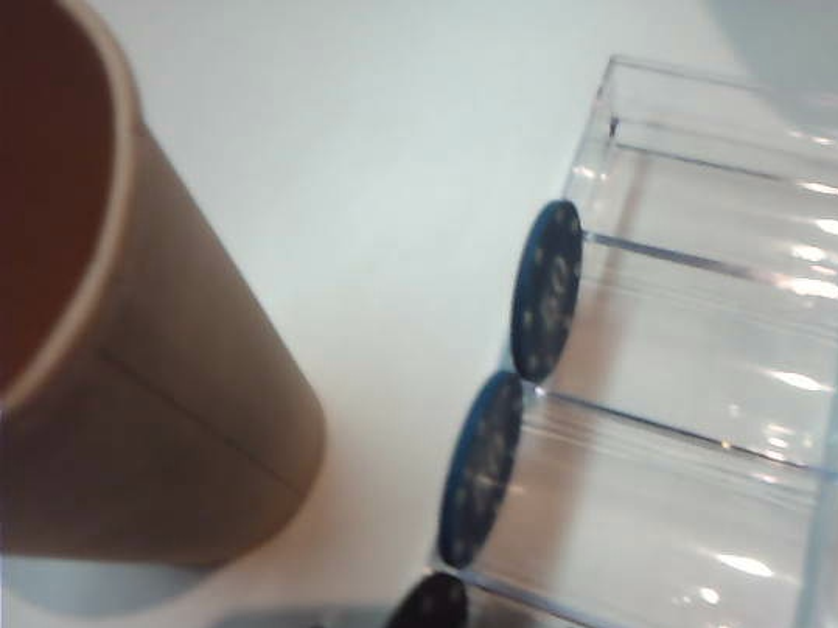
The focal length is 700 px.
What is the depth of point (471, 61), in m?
0.21
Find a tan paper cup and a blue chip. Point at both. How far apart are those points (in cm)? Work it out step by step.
Tan paper cup: pixel (164, 423), depth ≈ 9.5 cm
Blue chip: pixel (548, 283), depth ≈ 14.4 cm
Offset across the image ≈ 6.0 cm
Depth offset = 14.4 - 9.5 = 4.9 cm
Total distance = √(offset across the image² + depth offset²) = √(6.0² + 4.9²) = 7.7 cm
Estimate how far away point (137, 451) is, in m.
0.09
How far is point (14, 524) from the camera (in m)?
0.09
